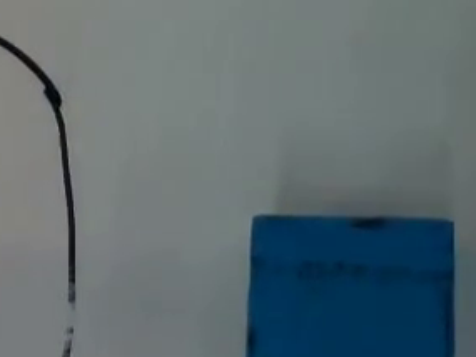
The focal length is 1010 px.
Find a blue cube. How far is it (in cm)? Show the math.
Location: (353, 322)
Edge pixels: (247, 320), (452, 326)
Span in pixels = √((452 - 247)² + (326 - 320)²) = 205 px
Real span ≈ 5.0 cm
Depth = focal length · real span / span in pixels = 1010 · 5.0 / 205 = 24.6 cm
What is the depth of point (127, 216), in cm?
31.1
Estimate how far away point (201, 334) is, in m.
0.301
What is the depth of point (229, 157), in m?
0.313
